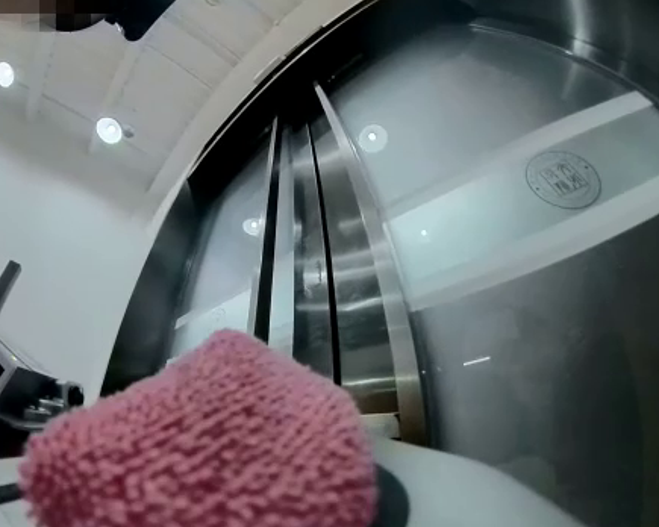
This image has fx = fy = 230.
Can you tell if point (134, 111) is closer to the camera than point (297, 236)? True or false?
False
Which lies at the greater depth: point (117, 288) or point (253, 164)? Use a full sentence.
Of point (117, 288) and point (253, 164), the one farther from the camera is point (117, 288).
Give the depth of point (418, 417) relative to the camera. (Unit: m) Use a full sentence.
The distance from the camera to point (418, 417) comes out to 0.178 m.
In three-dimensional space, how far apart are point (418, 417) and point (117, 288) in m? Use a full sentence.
Measured point to point, point (418, 417) and point (117, 288) are 4.454 m apart.
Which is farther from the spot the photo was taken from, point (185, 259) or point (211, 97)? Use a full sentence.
Looking at point (185, 259) and point (211, 97), the one further back is point (211, 97).
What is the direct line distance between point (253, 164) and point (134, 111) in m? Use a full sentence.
The estimated distance from point (134, 111) to point (253, 164) is 4.444 m.
